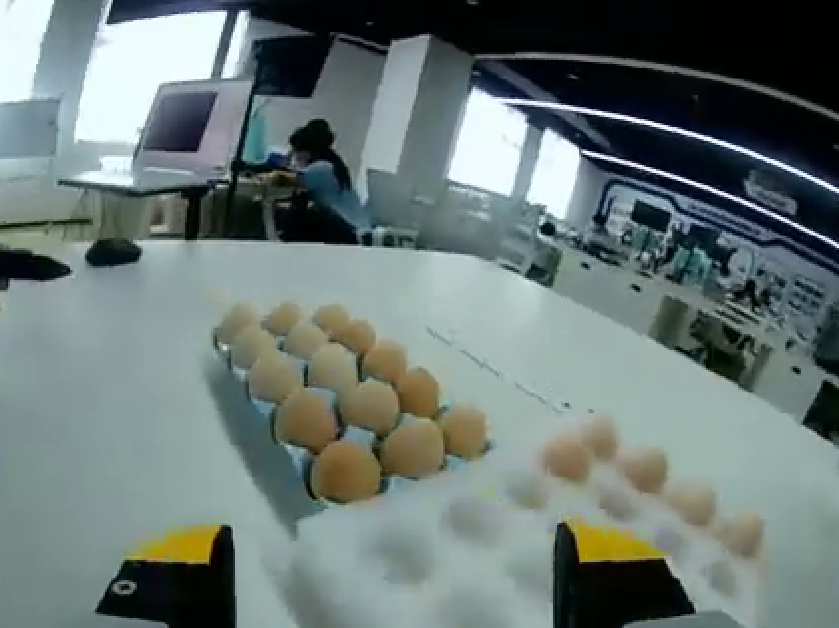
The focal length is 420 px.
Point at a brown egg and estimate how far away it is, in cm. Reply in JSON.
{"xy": [368, 406], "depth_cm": 27.5}
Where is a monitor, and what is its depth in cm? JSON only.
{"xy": [195, 124], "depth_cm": 81.8}
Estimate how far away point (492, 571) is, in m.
0.179
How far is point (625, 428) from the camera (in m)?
0.429
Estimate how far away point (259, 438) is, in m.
0.292
